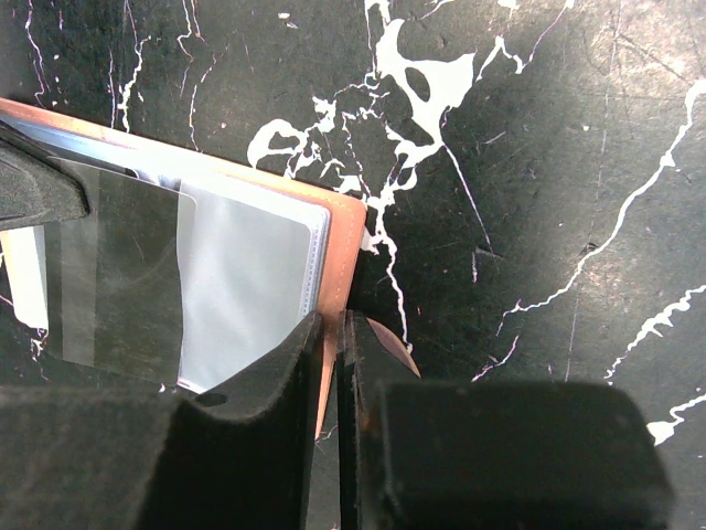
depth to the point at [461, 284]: 13.5 cm
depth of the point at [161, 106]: 14.6 cm
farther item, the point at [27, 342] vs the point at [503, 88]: The point at [27, 342]
